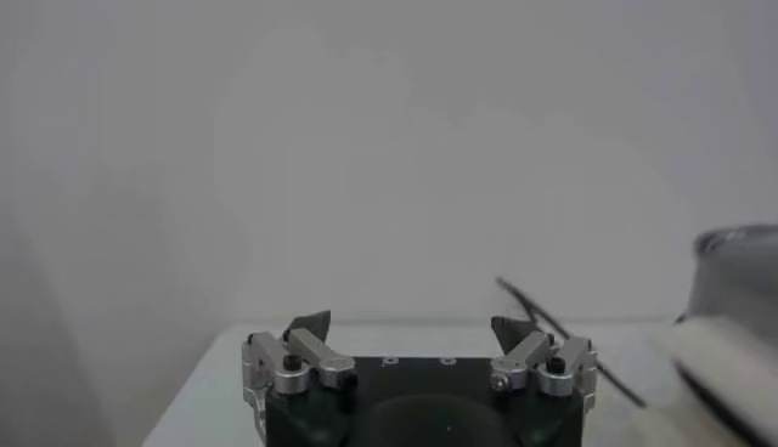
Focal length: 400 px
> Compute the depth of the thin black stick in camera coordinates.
roughly 583 mm
